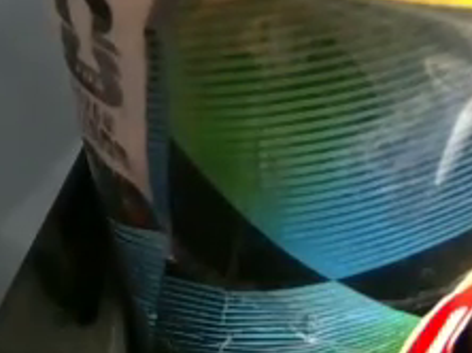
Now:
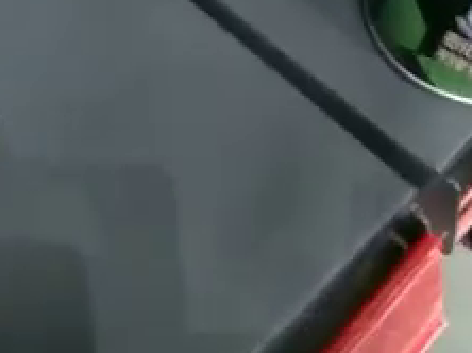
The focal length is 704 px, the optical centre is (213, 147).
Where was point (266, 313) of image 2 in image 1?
out of view
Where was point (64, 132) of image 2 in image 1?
out of view
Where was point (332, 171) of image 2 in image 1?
out of view
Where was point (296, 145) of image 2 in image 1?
out of view
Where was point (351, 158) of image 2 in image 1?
out of view
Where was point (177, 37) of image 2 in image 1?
out of view
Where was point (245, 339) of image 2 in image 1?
out of view
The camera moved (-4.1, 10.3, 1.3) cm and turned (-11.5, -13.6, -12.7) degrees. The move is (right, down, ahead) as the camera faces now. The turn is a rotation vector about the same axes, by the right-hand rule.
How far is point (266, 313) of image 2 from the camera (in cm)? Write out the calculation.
Match in image 1: out of view, so can't triangulate
Depth ~ 16.3 cm
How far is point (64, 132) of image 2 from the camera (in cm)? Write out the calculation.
Match in image 1: out of view, so can't triangulate
Depth ~ 18.4 cm
